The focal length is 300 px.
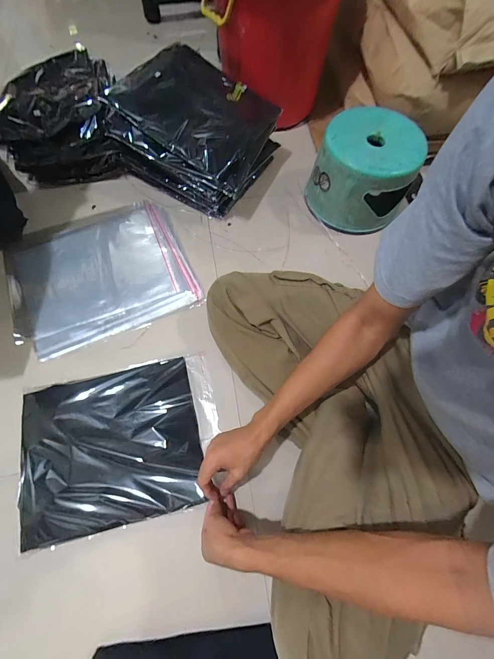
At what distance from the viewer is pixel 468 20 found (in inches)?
25.15

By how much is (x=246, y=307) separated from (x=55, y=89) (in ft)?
2.346

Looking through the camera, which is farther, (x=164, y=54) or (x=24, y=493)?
(x=164, y=54)

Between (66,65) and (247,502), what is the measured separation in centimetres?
111.3

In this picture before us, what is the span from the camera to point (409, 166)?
64.3cm

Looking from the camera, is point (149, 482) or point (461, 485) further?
point (149, 482)

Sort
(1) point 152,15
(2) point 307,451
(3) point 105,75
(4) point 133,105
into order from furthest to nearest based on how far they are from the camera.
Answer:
1. (1) point 152,15
2. (3) point 105,75
3. (4) point 133,105
4. (2) point 307,451

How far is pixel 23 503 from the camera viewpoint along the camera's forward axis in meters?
0.508

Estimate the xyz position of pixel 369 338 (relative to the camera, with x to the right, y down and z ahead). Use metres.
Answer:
(0.178, 0.013, 0.429)

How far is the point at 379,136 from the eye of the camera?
68.9 centimetres

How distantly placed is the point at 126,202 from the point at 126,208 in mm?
22

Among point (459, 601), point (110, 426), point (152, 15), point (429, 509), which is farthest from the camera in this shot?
point (152, 15)

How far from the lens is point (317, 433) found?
1.607ft

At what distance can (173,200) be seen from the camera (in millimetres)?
794

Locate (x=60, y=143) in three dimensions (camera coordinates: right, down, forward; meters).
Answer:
(-0.441, -0.440, 0.700)

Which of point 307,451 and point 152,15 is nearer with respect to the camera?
point 307,451

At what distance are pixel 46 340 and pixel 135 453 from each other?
0.326 m

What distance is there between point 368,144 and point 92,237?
2.280 ft

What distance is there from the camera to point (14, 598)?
463 mm

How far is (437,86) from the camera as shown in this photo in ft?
2.399

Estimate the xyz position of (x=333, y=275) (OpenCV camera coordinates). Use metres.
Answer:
(0.217, -0.137, 0.744)

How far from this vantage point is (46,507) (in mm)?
500

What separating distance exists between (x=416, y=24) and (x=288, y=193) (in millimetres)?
474
